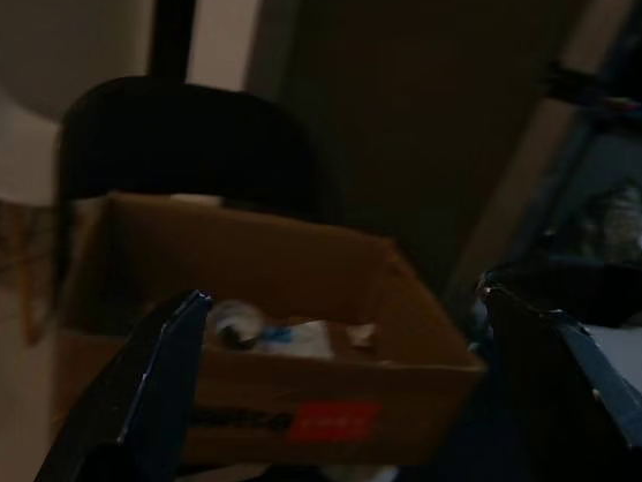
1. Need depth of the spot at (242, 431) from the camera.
506 millimeters
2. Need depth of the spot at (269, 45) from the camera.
962 millimeters
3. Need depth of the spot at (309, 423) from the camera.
521 millimeters
